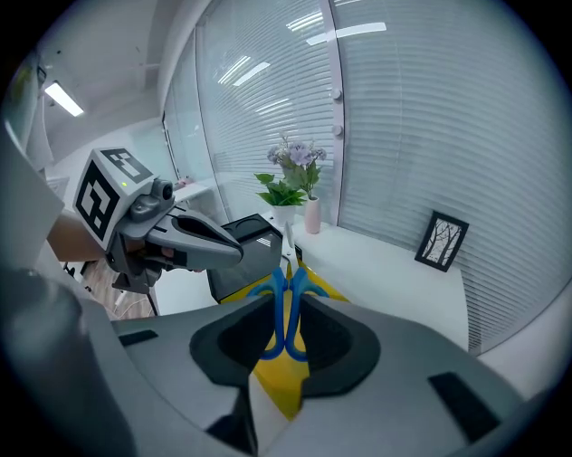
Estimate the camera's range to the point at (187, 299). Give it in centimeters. The camera sees the point at (187, 299) at a depth of 28.5 centimeters.
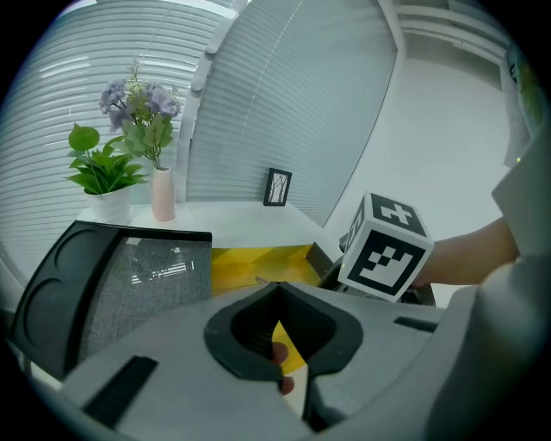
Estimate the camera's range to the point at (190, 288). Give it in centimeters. The camera sees the point at (190, 288) at a depth of 12.6 centimeters.
